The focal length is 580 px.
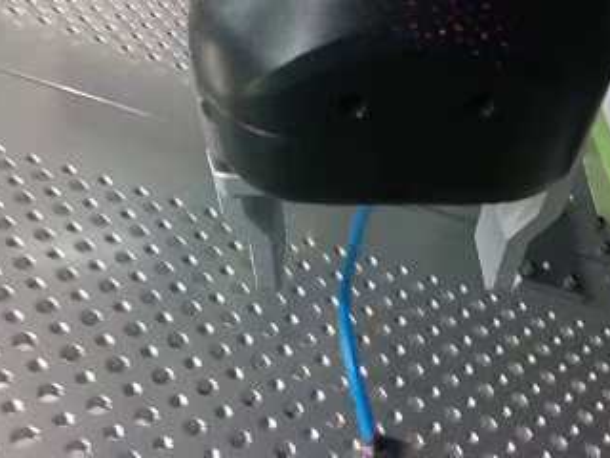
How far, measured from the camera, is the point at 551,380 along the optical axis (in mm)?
317

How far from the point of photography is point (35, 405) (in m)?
0.237

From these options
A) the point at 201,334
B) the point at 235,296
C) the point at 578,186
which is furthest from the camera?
the point at 578,186

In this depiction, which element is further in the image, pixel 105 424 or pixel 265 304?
pixel 265 304

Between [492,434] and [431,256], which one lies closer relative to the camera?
[492,434]

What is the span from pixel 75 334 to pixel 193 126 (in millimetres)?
174

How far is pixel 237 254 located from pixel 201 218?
3.2cm

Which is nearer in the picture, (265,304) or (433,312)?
(265,304)

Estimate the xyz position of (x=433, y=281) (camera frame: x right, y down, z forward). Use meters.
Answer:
(0.079, 0.032, 0.352)

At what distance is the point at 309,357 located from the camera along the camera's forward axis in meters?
0.286

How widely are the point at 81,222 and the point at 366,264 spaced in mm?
158

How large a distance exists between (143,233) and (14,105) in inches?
4.80

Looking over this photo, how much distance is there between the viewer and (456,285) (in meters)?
0.351

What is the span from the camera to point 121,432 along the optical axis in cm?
23.9

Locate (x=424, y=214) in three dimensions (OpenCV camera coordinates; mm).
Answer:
(82, -10, 392)

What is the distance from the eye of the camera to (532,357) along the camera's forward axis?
1.069 feet

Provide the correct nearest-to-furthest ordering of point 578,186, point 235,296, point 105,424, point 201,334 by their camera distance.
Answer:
1. point 105,424
2. point 201,334
3. point 235,296
4. point 578,186

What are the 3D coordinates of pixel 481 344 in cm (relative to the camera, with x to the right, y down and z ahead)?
(10.0, 6.6, 32.2)

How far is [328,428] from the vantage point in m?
0.262

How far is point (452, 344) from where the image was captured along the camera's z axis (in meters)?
0.317

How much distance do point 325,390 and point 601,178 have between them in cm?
35.2

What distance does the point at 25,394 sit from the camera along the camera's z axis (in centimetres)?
23.9

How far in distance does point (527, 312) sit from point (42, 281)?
0.271 meters
